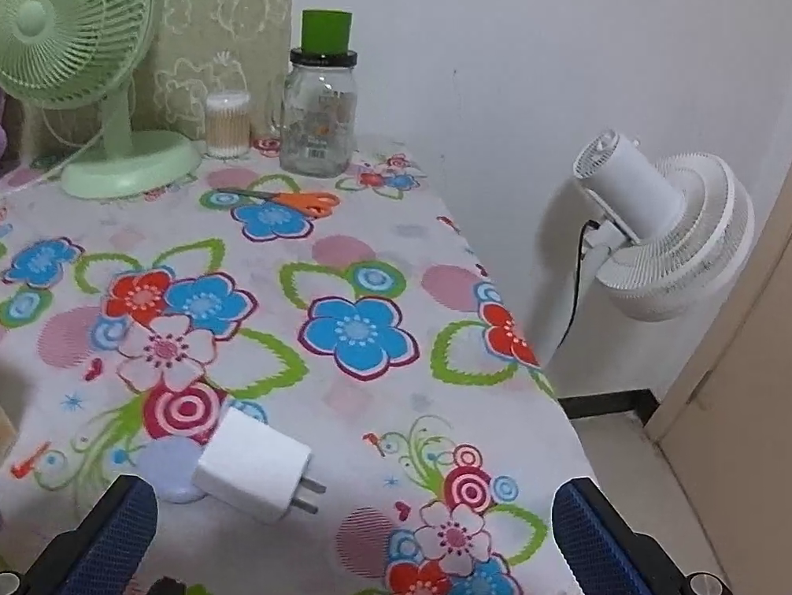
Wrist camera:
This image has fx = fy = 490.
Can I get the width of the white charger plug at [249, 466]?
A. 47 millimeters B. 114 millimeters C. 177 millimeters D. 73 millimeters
A. 47 millimeters
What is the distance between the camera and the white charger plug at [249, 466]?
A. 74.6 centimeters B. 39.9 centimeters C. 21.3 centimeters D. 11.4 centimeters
C. 21.3 centimeters
